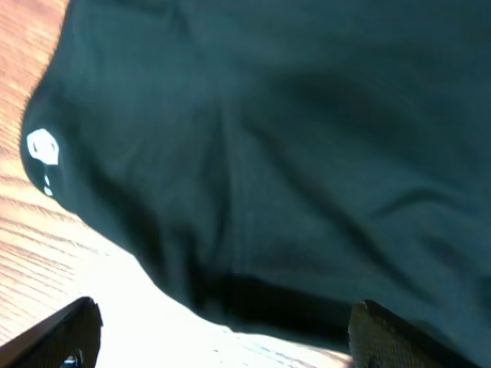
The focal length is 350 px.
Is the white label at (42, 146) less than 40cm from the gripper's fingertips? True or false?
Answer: true
